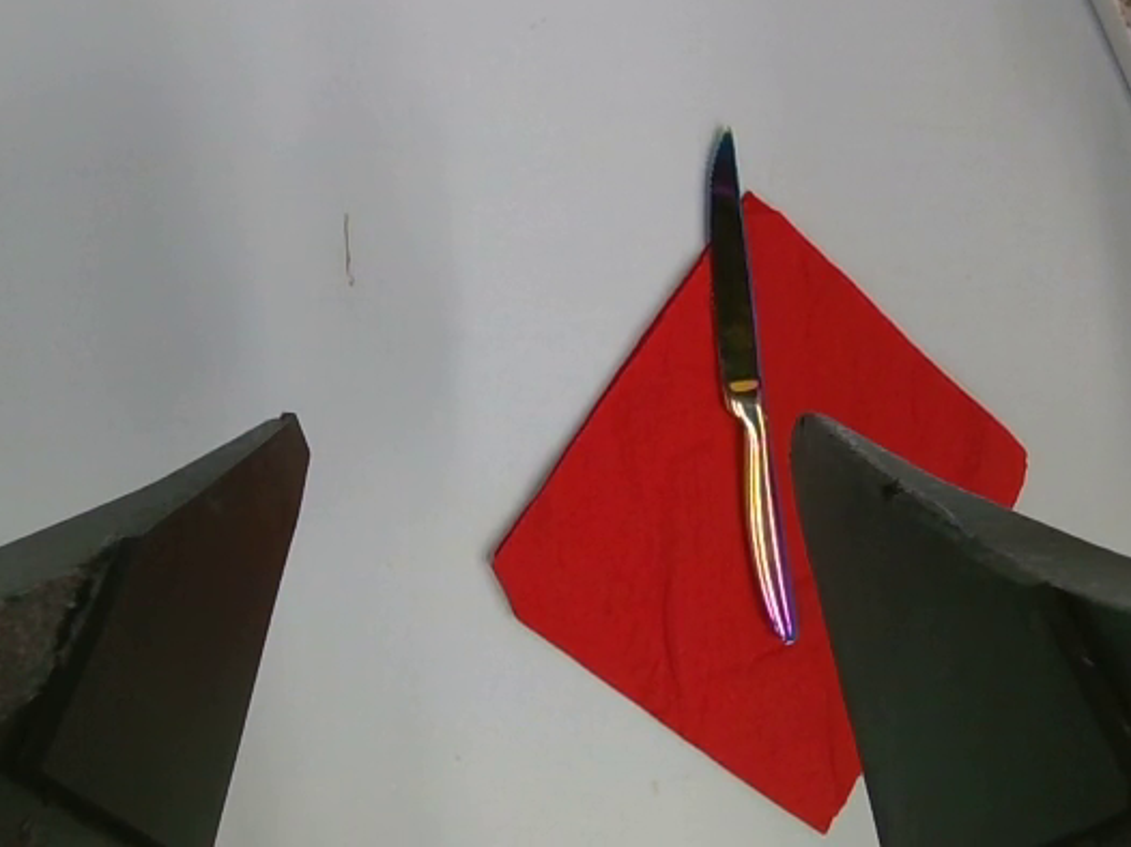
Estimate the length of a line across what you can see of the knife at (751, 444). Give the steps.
Real size ≈ 20.4 cm
Edge pixels: (713, 151), (776, 632)
Size in the image = √((776 − 713)² + (632 − 151)²) = 485 px
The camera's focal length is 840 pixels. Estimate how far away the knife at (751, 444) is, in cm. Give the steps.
Distance from the camera = focal length × real size / size in the image = 840 × 20.4 / 485 = 35.3 cm
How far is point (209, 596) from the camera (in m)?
0.11
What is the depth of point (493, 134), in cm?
31.8
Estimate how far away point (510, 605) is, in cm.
31.5
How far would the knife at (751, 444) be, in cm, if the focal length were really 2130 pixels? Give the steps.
Distance from the camera = focal length × real size / size in the image = 2130 × 20.4 / 485 = 89.6 cm
